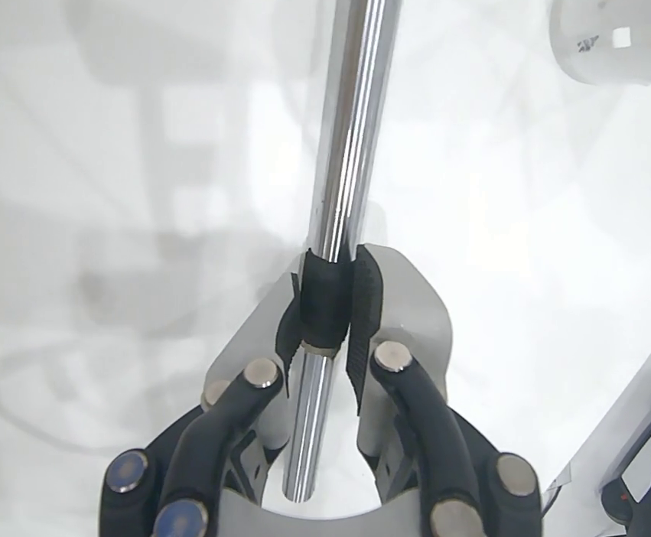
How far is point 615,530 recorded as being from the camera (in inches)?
46.19

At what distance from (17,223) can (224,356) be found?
0.302ft

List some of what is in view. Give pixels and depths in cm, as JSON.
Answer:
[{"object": "rod", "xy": [361, 46], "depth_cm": 9.2}]

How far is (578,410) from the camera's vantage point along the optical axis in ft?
0.60

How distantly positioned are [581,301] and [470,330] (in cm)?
5.1

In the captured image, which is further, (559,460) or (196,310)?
(559,460)

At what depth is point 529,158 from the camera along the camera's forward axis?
128mm

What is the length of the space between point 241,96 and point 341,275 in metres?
0.06

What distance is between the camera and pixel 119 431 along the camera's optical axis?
0.548 feet

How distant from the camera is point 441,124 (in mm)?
121

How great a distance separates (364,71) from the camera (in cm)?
9.5

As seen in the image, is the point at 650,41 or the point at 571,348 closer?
the point at 650,41

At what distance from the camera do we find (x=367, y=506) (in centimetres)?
20.5

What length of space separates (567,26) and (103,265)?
0.567 ft

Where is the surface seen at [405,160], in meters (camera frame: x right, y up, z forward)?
(0.027, 0.036, 0.126)

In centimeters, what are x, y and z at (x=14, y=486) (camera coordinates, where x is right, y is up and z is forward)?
(-15.1, -10.6, 17.7)

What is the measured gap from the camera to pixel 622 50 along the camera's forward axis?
0.299 feet

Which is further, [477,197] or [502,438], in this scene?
[502,438]
